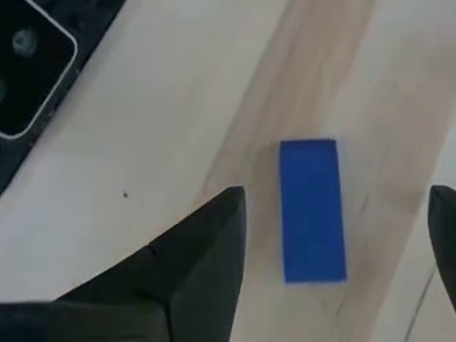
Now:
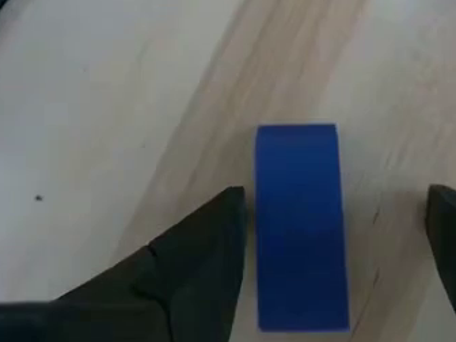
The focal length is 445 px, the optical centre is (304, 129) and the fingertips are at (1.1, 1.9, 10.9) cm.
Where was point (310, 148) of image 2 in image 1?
[317, 157]
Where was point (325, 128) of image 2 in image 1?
[327, 142]
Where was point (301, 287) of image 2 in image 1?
[313, 252]
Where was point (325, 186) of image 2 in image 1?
[328, 183]
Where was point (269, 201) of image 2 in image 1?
[290, 192]
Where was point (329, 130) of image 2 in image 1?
[330, 144]
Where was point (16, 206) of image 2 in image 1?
[110, 201]
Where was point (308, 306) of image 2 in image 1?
[318, 264]
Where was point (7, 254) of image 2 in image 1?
[106, 234]
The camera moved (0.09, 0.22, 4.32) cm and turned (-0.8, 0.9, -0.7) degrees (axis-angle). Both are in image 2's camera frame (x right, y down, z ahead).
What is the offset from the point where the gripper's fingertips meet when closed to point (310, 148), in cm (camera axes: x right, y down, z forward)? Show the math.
Match in image 1: (317, 157)
Lens distortion: small
Corrected for the turn = (317, 157) rotated by (0.8, -0.9, 0.7) degrees = (310, 151)
Parallax in y = 151 - 148 = 3 px, too small to triangulate
Depth ≈ 10.0 cm
Right of the camera = (x - centre x) × depth / focal length = (310 - 304) × 10.0 / 445 = 0.1 cm
Down from the camera = (y - centre y) × depth / focal length = (148 - 129) × 10.0 / 445 = 0.4 cm
From the fingertips = (right, down, depth) - fingertips = (0.1, 0.4, 10.0) - (1.1, 1.9, 10.9) = (-1.0, -1.5, -0.9) cm
Between the fingers? maybe
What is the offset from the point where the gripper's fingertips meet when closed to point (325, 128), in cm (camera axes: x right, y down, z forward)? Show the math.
Match in image 1: (327, 142)
Lens distortion: small
Corrected for the turn = (327, 142) rotated by (0.8, -0.9, 0.7) degrees = (320, 136)
Parallax in y = 136 - 128 = 8 px, too small to triangulate
Depth ≈ 10.2 cm
Right of the camera = (x - centre x) × depth / focal length = (325 - 304) × 10.2 / 445 = 0.5 cm
Down from the camera = (y - centre y) × depth / focal length = (128 - 129) × 10.2 / 445 = 0.0 cm
From the fingertips = (right, down, depth) - fingertips = (0.5, 0.0, 10.2) - (1.1, 1.9, 10.9) = (-0.6, -1.9, -0.7) cm
Between the fingers? no
